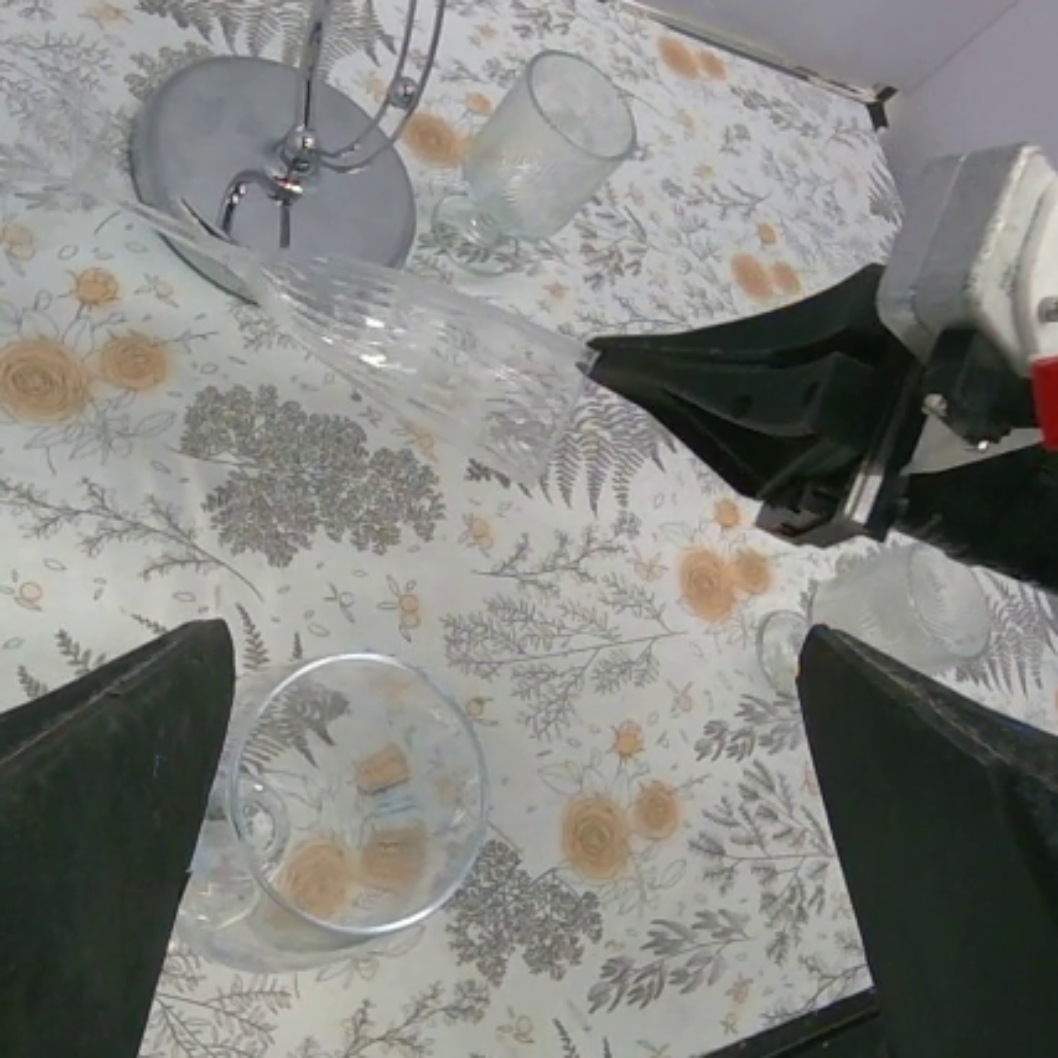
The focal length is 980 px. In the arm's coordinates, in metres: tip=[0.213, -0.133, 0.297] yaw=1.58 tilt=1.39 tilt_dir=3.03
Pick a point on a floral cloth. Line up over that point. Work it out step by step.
Floral cloth: pixel (35, 449)
Spot straight below the gripper: (110, 866)
Offset right in the picture ≈ -0.061 m
Offset up in the picture ≈ 0.158 m
Picture right, in the arm's axes = (cos(yaw), sin(yaw)) = (cos(1.58), sin(1.58)) = (-0.009, 1.000)
Picture up, in the arm's axes = (-sin(yaw), cos(yaw)) = (-1.000, -0.009)
Move = offset right × picture right + offset up × picture up = -0.061 × (-0.009, 1.000) + 0.158 × (-1.000, -0.009) = (-0.157, -0.062) m
New position = tip + move = (0.213, -0.133) + (-0.157, -0.062) = (0.056, -0.195) m
Distance to move = √((-0.157)² + (-0.062)²) = 0.169 m
Lined up before the move (within 0.02 m)? 0.169 ≥ 0.02, so no
